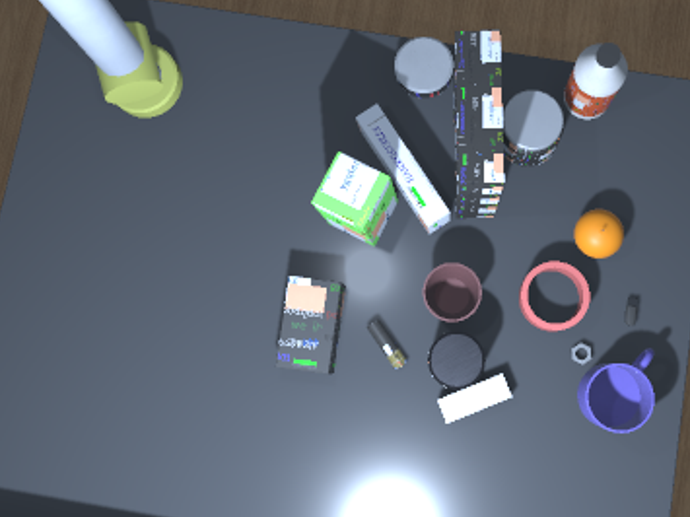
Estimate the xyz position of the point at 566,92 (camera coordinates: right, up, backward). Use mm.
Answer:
(314, 235, -1382)

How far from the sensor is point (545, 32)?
7.049 feet

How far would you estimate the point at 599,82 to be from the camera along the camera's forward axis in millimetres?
1254

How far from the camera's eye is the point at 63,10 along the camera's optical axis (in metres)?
1.104

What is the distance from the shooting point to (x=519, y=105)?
131.6 centimetres

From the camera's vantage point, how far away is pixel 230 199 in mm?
1453

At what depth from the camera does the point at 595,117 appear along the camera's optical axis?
140.8 centimetres

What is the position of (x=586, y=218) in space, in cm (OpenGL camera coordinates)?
(33.0, 5.4, -134.6)

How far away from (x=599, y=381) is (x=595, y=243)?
192 mm

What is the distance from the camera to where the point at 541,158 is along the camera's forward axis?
53.69 inches

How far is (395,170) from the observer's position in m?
1.348

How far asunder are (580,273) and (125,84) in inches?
26.00

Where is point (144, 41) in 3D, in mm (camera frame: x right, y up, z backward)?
(-272, 296, -1365)

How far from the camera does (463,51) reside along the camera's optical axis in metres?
1.138

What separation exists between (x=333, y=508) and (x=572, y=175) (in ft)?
1.862
